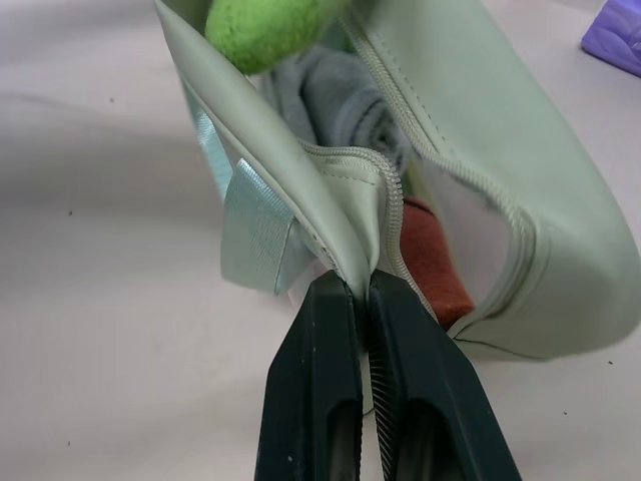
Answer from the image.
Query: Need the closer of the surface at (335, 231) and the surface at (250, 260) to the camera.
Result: surface at (335, 231)
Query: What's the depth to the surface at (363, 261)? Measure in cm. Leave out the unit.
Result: 8.7
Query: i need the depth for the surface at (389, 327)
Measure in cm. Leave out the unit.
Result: 7.0
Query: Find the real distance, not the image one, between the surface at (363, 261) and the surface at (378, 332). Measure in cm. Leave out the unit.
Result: 1.8
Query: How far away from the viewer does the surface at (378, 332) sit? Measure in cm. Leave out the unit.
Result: 7.5
